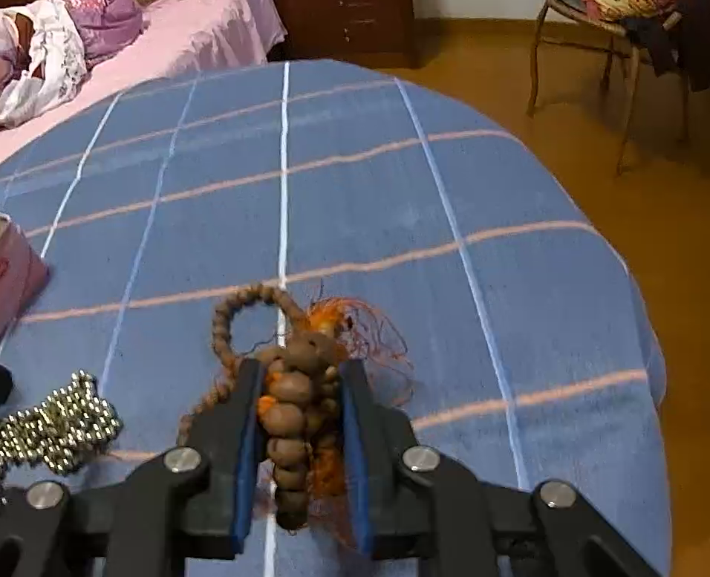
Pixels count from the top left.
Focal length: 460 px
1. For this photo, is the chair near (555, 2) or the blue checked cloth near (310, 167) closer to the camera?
blue checked cloth
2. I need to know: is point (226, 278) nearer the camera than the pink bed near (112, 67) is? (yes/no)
yes
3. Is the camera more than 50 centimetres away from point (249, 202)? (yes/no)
no
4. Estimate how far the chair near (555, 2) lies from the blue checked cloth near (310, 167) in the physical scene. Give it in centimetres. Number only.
117.8
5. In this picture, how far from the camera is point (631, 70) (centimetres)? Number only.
89.2
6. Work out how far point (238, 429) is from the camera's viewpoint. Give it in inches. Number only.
3.4
